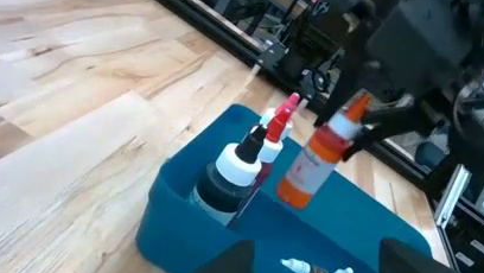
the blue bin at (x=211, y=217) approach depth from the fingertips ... 122 mm.
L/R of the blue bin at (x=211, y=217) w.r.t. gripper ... Left.
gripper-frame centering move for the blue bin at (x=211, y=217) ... Left by 56 mm / down by 42 mm.
